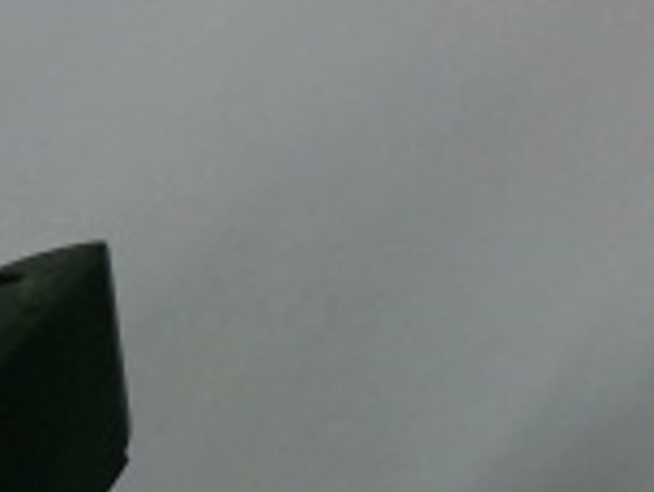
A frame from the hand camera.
**Question:** i need the depth for the spot at pixel (40, 121)
Options: 0.095 m | 0.216 m | 0.063 m | 0.143 m
**Answer:** 0.216 m

**Question:** The spot at pixel (6, 173) is how far from the spot at pixel (40, 121)?
**Answer:** 0.014 m

**Question:** Does the camera see the spot at pixel (6, 173) from a shorter distance than the spot at pixel (621, 438)?
Options: No | Yes
**Answer:** No

